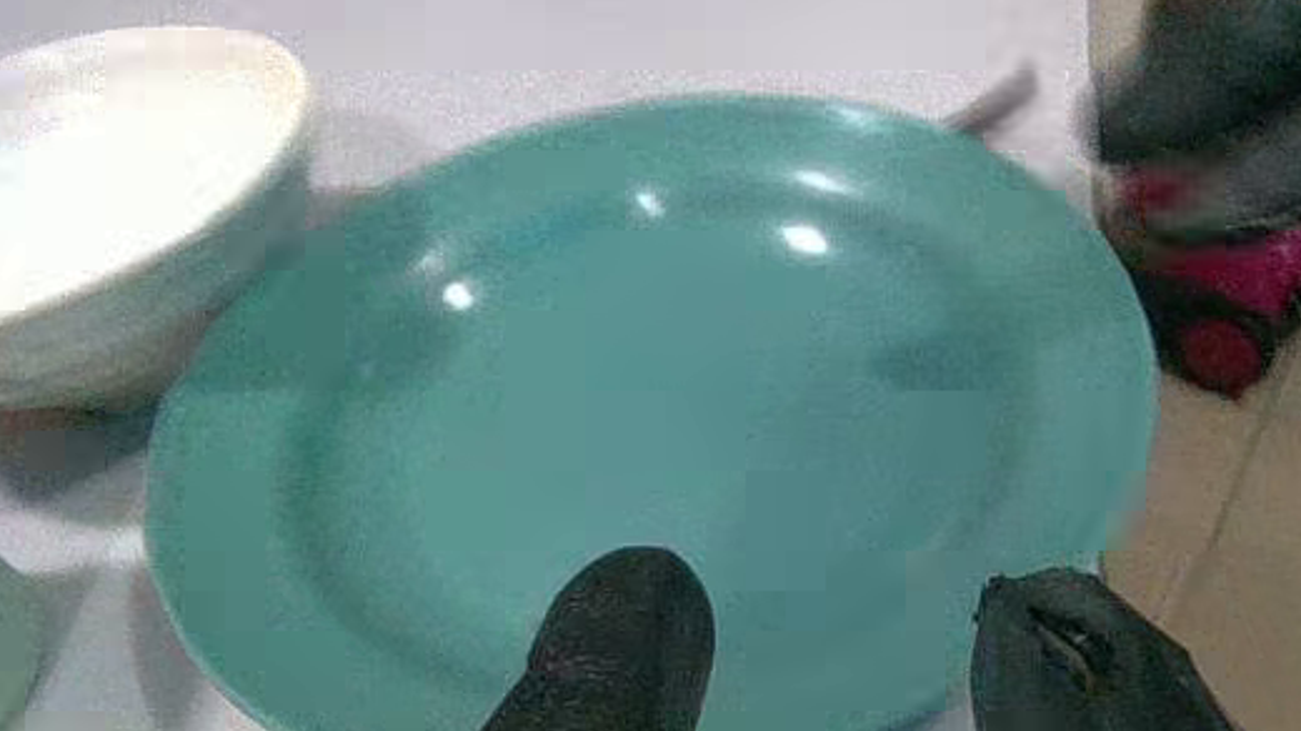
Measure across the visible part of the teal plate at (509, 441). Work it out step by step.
Real size ~ 21.3 cm
Endpoints: (153, 441), (1147, 441)
Size in the image = 1147 - 153 = 994 px
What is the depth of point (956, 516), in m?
0.221
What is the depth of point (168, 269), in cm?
23.4
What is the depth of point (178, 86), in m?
0.317
